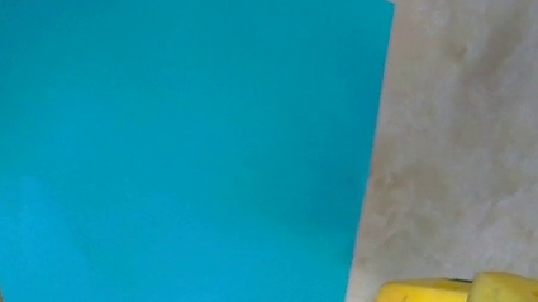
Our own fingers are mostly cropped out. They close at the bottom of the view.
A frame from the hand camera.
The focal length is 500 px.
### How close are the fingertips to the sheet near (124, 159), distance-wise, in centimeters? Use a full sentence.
The gap from the gripper tips to the sheet near (124, 159) is around 8.0 cm.

